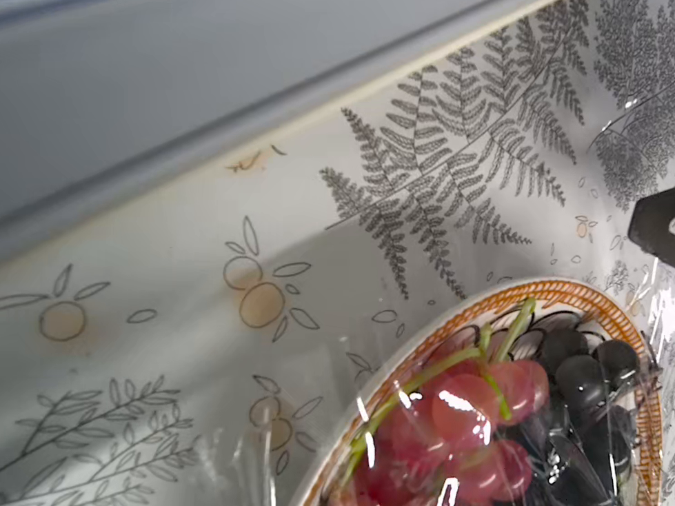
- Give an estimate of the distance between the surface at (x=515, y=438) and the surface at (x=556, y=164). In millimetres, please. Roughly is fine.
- Measured point to point, the surface at (x=515, y=438) and the surface at (x=556, y=164) are 120 mm apart.
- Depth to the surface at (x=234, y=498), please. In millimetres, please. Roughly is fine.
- From where the picture was taken, the surface at (x=234, y=498) is about 142 mm away.
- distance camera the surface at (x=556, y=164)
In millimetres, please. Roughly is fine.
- The surface at (x=556, y=164) is at a depth of 198 mm.
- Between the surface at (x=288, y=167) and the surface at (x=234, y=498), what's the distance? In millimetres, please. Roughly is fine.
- The direct distance between the surface at (x=288, y=167) and the surface at (x=234, y=498) works out to 91 mm.
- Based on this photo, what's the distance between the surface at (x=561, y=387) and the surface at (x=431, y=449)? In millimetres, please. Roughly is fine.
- Going straight from the surface at (x=561, y=387) to the surface at (x=431, y=449) covers 60 mm.
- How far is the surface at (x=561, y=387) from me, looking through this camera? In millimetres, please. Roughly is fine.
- The scene depth at the surface at (x=561, y=387) is 152 mm.
